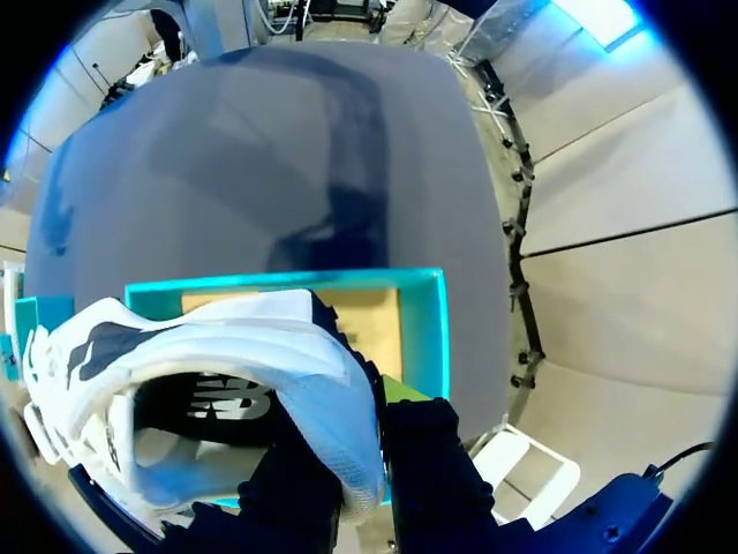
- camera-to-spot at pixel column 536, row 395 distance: 115.0 cm.
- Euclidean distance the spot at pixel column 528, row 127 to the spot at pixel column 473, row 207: 168.8 cm.
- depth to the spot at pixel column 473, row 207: 42.3 cm.
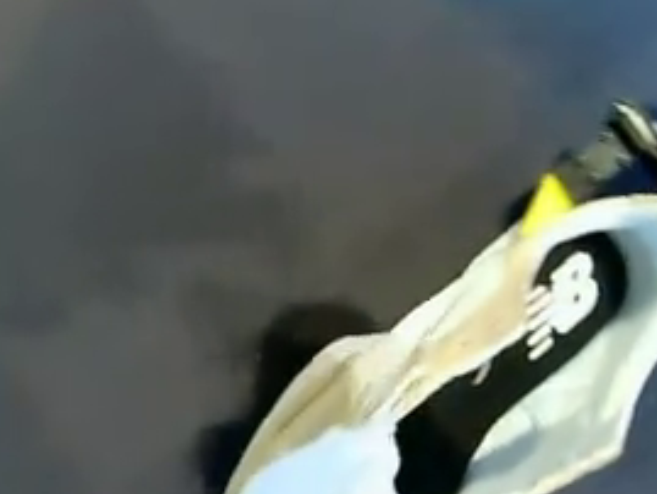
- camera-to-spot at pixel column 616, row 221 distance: 21.5 cm.
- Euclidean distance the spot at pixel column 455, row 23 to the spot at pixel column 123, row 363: 31.8 cm.
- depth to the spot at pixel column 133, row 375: 26.4 cm.
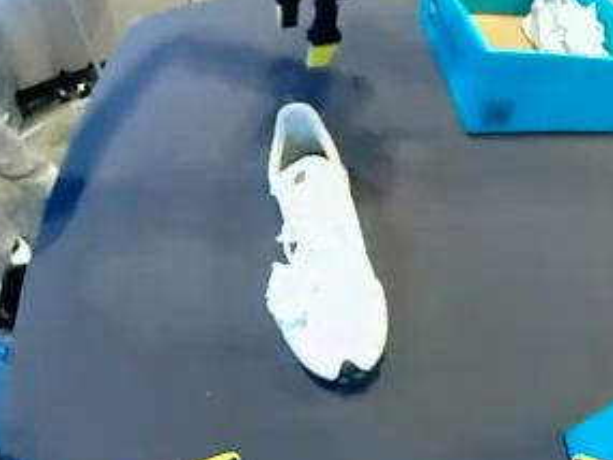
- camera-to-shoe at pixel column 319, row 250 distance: 41.1 cm.
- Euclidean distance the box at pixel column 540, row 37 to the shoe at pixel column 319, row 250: 56.5 cm.
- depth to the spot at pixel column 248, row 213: 55.6 cm.
